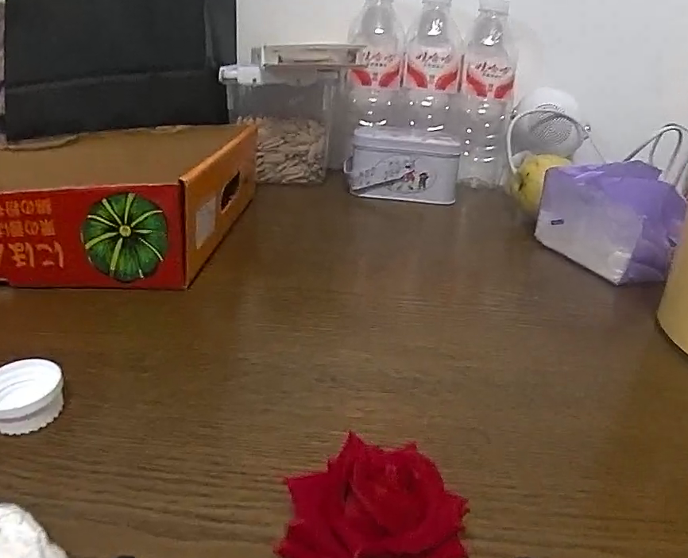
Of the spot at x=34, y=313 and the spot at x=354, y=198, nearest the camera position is the spot at x=34, y=313.
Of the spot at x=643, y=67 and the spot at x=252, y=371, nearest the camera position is the spot at x=252, y=371.
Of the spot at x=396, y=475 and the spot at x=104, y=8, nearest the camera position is the spot at x=396, y=475.
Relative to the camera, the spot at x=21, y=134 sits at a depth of 602 millimeters.
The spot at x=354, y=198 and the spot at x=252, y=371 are 319 millimeters apart.
